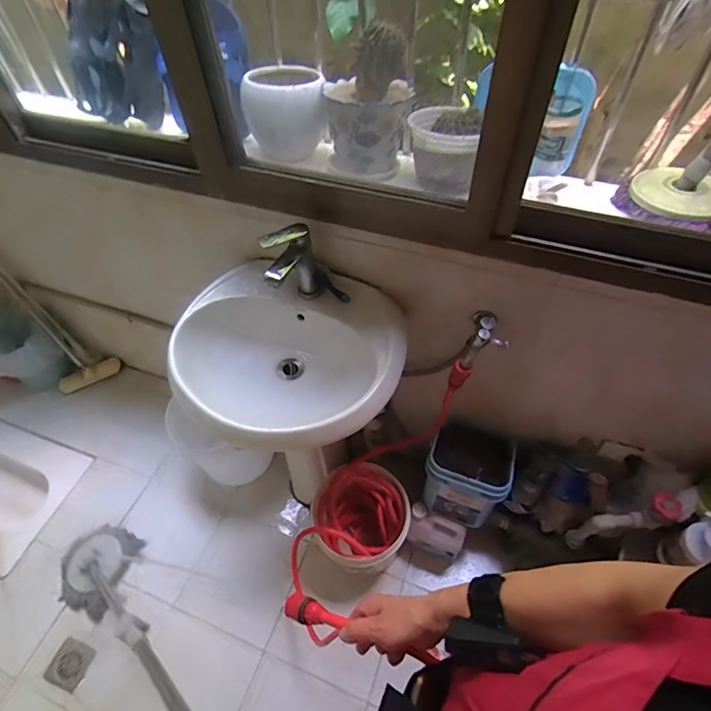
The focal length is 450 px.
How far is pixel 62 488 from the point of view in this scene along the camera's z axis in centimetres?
153.0

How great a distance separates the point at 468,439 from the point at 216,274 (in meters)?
0.762

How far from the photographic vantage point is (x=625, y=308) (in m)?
0.744

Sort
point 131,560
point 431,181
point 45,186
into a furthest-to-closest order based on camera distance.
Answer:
point 131,560 → point 45,186 → point 431,181

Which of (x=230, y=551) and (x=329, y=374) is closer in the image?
(x=329, y=374)

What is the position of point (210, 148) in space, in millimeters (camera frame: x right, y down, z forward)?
(-262, -375, 812)

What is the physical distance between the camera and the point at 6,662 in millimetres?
1185

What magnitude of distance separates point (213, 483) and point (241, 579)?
0.285 metres

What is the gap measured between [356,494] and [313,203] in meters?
0.810

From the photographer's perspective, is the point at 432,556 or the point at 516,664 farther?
the point at 432,556

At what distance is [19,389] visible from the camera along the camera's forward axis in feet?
5.611

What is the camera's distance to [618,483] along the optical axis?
1.091 m

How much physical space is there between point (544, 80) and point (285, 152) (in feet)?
1.681

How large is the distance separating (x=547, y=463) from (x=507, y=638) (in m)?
0.731

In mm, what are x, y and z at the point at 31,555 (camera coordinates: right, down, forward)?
(-980, 605, 1359)

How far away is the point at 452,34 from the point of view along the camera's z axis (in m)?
1.160

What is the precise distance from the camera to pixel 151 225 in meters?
1.093

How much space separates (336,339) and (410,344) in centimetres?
18.5

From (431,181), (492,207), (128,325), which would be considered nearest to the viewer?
(492,207)

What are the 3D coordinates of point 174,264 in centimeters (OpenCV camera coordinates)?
(-47.1, -23.5, 116.6)

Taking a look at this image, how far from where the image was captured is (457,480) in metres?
1.056

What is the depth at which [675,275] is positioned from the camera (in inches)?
27.32

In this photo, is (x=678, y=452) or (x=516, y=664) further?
(x=678, y=452)
